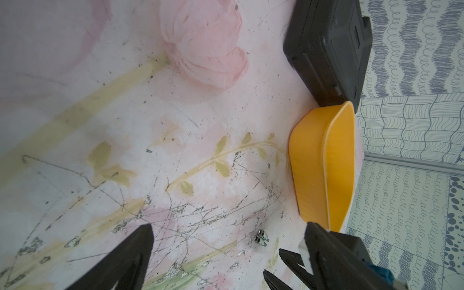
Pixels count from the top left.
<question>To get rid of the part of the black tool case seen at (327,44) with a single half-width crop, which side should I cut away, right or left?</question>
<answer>right</answer>
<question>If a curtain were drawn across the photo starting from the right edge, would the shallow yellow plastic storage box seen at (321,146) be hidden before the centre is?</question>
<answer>yes</answer>
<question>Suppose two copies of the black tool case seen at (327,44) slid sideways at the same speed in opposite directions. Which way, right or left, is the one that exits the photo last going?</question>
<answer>left</answer>
